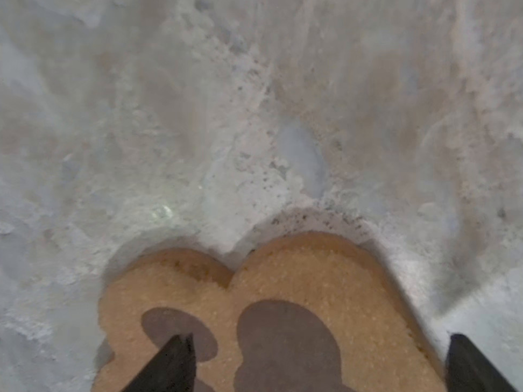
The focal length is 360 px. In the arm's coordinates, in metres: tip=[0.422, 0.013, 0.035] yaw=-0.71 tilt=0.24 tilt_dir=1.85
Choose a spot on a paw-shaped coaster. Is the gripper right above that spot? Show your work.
Paw-shaped coaster: pixel (317, 368)
Where the gripper would land: (315, 321)
Gap right in the image ≈ 0.001 m
Gap up in the image ≈ -0.018 m
Image right, in the arm's axes = (cos(yaw), sin(yaw)) = (cos(-0.71), sin(-0.71)) = (0.758, -0.652)
Image up, in the arm's axes = (-sin(yaw), cos(yaw)) = (0.652, 0.758)
Move = gap right × image right + gap up × image up = 0.001 × (0.758, -0.652) + (-0.018) × (0.652, 0.758) = (-0.011, -0.014) m
Target = tip + move = (0.422, 0.013) + (-0.011, -0.014) = (0.411, -0.001) m
Distance to move = √((-0.011)² + (-0.014)²) = 0.018 m
Lined up (within 0.02 m)? 0.018 < 0.02, so yes
